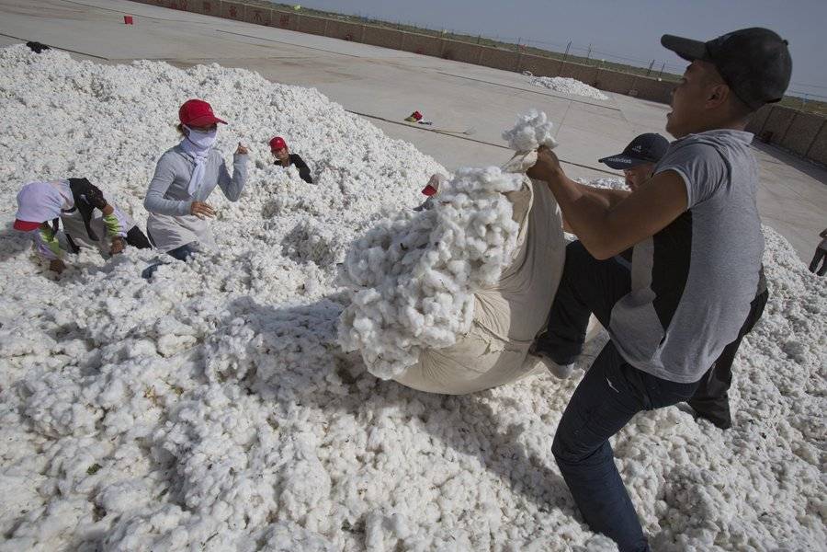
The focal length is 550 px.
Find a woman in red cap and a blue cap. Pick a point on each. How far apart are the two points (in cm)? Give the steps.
Woman in red cap: at (190, 186), depth ≈ 236.5 cm
Blue cap: at (639, 152), depth ≈ 205.8 cm
Offset across the image ≈ 181.8 cm
Depth offset = 236.5 − 205.8 = 30.7 cm
Straight-line distance = √(offset across the image² + depth offset²) = √(181.8² + 30.7²) = 184.4 cm
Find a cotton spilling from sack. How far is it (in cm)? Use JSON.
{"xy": [427, 271], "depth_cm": 135.3}
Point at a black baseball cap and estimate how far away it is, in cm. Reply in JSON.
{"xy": [742, 62], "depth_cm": 117.7}
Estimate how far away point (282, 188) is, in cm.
321.8
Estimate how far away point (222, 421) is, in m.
1.476
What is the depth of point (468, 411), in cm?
173.6
